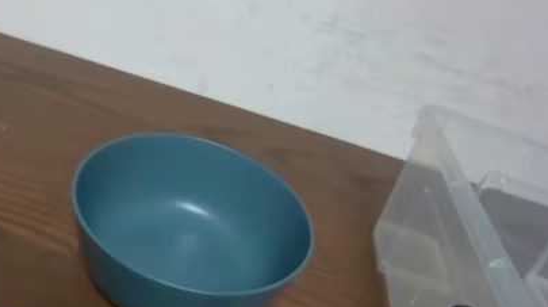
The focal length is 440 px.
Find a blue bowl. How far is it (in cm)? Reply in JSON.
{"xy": [199, 241], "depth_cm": 36.4}
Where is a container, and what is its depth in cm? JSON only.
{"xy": [536, 229], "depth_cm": 42.7}
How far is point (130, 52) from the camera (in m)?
0.601
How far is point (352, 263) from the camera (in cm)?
40.3
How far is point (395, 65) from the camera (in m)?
0.575
